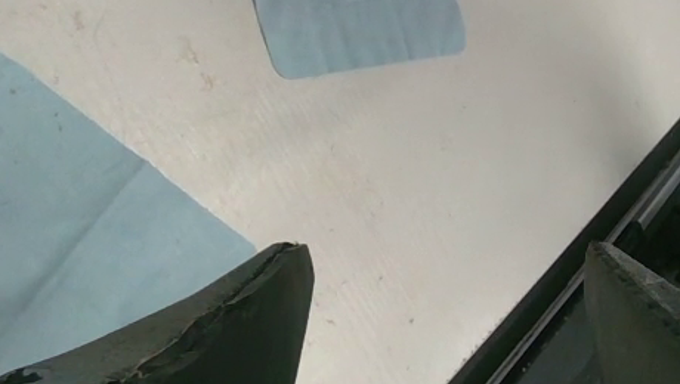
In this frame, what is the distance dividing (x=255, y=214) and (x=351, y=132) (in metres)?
0.068

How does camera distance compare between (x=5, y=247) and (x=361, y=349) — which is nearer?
(x=5, y=247)

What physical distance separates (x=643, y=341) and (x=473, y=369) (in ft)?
0.877

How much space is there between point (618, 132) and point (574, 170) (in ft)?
0.246

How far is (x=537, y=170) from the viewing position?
15.99 inches

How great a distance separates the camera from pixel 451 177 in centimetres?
36.0

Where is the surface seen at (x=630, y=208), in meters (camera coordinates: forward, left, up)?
(0.469, -0.225, -0.014)

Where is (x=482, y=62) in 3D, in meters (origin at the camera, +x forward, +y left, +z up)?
(0.389, -0.089, 0.080)

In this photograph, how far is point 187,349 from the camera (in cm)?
8.9

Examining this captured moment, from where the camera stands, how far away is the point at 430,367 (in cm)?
33.2

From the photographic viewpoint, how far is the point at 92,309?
0.247 meters

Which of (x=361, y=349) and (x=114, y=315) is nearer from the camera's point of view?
(x=114, y=315)

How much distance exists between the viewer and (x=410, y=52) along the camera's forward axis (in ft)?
1.163

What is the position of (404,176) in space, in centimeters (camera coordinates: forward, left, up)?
(33.9, -3.5, 0.8)

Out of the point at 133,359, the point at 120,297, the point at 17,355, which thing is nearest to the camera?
the point at 133,359

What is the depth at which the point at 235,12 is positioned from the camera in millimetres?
296

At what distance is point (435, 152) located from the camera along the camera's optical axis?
35.5 centimetres

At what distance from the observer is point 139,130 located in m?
0.266

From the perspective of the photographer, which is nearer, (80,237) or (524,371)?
(80,237)

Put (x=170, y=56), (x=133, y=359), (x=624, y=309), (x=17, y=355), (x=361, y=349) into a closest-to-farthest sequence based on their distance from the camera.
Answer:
(x=133, y=359) < (x=624, y=309) < (x=17, y=355) < (x=170, y=56) < (x=361, y=349)

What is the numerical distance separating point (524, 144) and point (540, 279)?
8.8 cm

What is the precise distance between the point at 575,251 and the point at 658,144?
165 millimetres

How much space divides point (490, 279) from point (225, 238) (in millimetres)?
163
